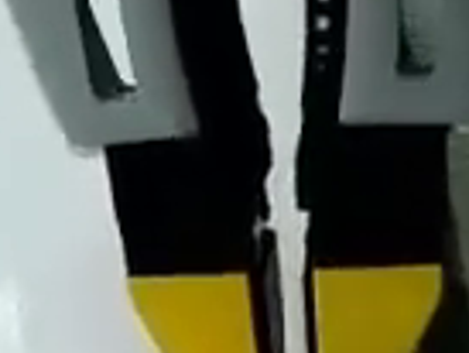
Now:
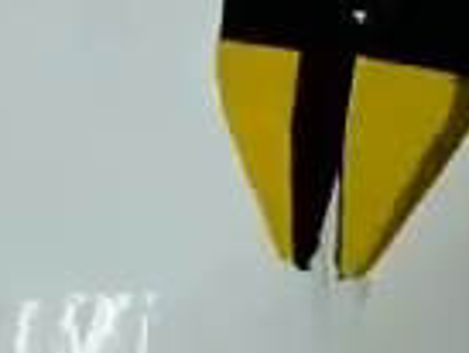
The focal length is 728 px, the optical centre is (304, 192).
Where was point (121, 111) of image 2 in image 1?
[11, 100]
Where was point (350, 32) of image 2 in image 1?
moved
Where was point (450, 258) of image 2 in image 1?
hidden
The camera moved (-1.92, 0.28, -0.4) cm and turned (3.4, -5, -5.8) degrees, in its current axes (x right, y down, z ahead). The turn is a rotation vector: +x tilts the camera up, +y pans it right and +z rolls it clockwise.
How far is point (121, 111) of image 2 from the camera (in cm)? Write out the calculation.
In image 1: (11, 100)
Lens distortion: too large to triangulate
Depth ≈ 36.8 cm
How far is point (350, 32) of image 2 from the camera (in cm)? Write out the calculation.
In image 1: it moved, so can't triangulate
Depth ≈ 14.9 cm
